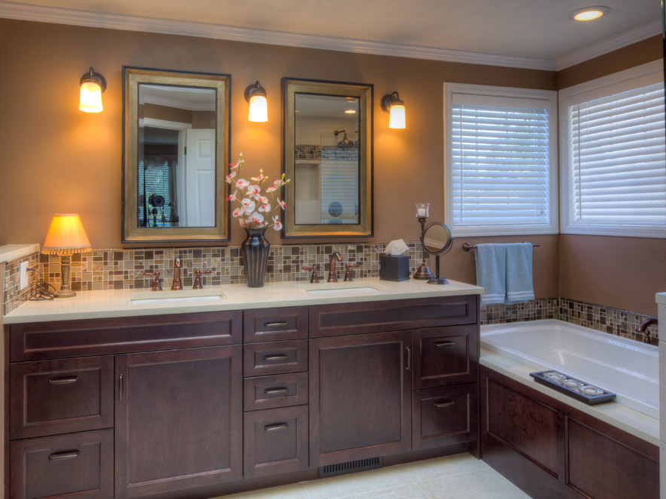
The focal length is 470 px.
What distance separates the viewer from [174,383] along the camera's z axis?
218 centimetres

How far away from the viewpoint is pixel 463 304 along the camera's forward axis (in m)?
2.67

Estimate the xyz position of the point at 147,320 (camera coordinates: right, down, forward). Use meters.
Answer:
(-0.84, 0.32, 2.13)

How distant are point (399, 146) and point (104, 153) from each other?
1.80 meters

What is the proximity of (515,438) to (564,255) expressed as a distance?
1.64 metres

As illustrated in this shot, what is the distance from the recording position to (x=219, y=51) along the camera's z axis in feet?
9.05

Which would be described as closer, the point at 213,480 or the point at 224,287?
the point at 213,480

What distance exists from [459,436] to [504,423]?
29 cm

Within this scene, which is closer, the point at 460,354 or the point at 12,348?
the point at 12,348

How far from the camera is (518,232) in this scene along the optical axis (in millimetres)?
3446

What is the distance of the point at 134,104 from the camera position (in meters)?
2.60

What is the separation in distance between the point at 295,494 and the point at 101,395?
1.05 meters

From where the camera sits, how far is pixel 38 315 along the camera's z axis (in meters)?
1.98

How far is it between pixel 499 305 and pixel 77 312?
268 cm

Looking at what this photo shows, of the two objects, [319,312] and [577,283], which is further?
[577,283]

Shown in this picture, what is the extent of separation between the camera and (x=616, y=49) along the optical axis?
121 inches

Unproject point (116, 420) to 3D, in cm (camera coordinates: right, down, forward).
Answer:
(-97, 77, 210)

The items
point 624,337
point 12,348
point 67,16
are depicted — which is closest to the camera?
point 12,348

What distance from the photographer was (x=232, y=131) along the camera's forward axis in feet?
9.17

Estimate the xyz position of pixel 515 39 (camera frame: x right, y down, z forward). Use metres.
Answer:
(1.17, -1.34, 3.05)

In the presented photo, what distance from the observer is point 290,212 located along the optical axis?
9.53 ft

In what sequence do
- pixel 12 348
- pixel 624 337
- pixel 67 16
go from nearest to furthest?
pixel 12 348 < pixel 67 16 < pixel 624 337

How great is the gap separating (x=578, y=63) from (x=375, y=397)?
2.70 m
